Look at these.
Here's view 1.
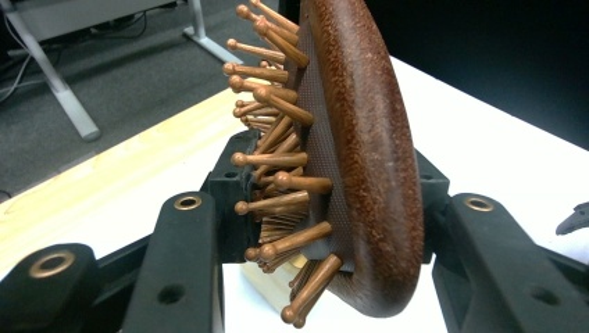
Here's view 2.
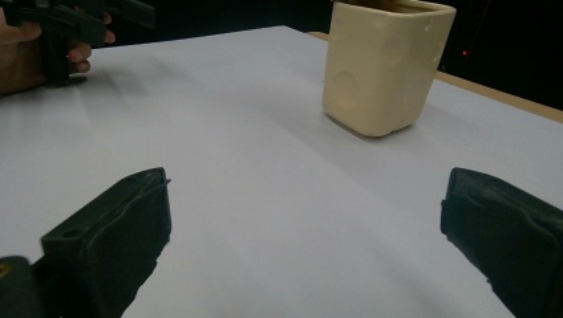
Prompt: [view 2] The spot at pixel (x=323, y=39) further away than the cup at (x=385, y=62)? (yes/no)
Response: Yes.

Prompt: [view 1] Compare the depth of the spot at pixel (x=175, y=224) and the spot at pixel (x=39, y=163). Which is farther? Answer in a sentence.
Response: Depth comparison of the spot at pixel (x=175, y=224) and the spot at pixel (x=39, y=163): the farther is the spot at pixel (x=39, y=163).

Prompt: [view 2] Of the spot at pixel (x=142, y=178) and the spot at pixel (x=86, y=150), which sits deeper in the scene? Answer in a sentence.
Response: Measured from the camera, the farther of the spot at pixel (x=142, y=178) and the spot at pixel (x=86, y=150) is the spot at pixel (x=86, y=150).

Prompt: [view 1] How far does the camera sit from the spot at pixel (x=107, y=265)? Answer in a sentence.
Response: Relative to the camera, the spot at pixel (x=107, y=265) sits at a depth of 0.066m.

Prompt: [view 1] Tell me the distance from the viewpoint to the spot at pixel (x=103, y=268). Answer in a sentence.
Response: The spot at pixel (x=103, y=268) sits 0.065m from the camera.

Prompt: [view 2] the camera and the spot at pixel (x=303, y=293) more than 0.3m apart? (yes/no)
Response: No.

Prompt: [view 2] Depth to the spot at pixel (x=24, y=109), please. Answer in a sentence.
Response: The distance from the camera to the spot at pixel (x=24, y=109) is 0.302m.

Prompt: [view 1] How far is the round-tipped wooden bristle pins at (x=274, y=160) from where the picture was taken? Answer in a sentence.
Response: Seen from the camera, the round-tipped wooden bristle pins at (x=274, y=160) lies at a depth of 0.085m.

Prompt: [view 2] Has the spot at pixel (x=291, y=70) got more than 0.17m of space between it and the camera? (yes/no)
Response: Yes.

